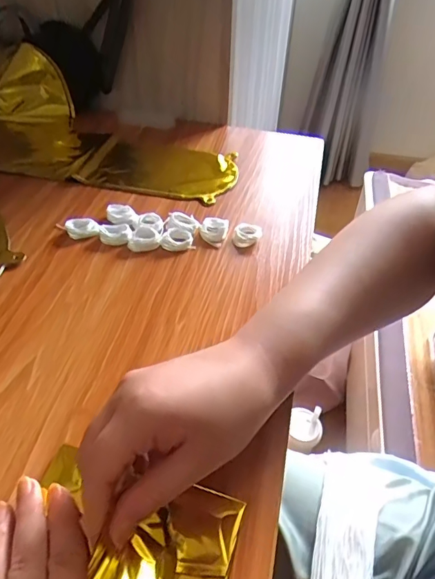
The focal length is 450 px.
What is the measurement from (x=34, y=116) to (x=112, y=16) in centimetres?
18.7

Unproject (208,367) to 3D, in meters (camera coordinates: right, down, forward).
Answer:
(-0.005, 0.045, 0.260)

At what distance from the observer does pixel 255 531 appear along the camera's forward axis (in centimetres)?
26.3

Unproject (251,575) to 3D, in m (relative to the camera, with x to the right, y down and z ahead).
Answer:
(0.019, 0.159, 0.248)

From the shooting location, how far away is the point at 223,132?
2.095 ft

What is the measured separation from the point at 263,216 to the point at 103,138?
26.1cm

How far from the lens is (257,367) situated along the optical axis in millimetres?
263

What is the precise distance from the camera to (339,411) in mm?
1186

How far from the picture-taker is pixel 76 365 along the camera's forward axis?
0.339 meters

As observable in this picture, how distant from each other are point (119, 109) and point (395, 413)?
2.276 feet

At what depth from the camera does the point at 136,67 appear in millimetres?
635

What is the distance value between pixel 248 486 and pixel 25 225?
0.344m

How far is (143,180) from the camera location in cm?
54.5

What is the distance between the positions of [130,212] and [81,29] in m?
0.307

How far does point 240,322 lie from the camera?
0.380 m

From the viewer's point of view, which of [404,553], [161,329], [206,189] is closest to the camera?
[161,329]

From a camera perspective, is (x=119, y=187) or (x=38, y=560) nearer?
(x=38, y=560)

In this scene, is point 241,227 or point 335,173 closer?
point 241,227

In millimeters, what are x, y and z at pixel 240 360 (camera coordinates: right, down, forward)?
(14, 42, 265)

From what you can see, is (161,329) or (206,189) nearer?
(161,329)

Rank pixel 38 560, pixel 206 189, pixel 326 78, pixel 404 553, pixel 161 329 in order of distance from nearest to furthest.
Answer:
pixel 38 560, pixel 161 329, pixel 404 553, pixel 206 189, pixel 326 78

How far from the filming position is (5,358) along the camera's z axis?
346 mm

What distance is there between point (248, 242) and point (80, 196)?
0.207 metres
